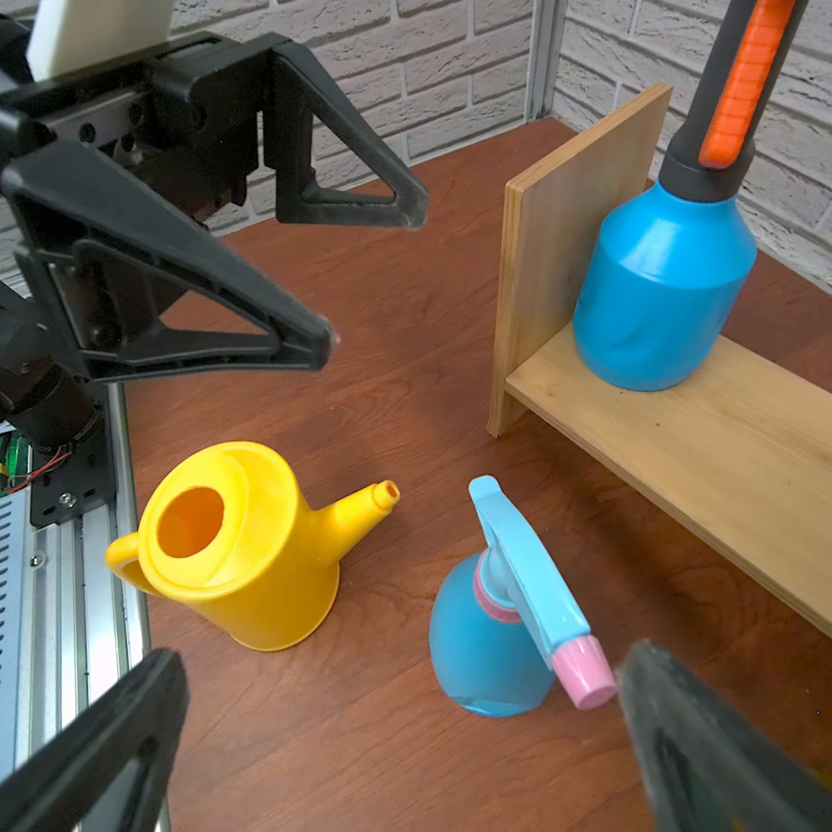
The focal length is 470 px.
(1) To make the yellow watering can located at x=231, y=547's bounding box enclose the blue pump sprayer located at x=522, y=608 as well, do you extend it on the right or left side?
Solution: right
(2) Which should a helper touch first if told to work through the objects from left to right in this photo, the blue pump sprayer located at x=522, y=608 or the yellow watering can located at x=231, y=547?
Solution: the yellow watering can
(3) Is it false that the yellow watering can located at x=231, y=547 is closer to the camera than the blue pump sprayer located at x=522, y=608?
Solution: yes
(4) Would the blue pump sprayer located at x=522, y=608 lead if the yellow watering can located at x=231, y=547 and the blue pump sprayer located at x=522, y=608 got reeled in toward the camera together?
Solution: yes
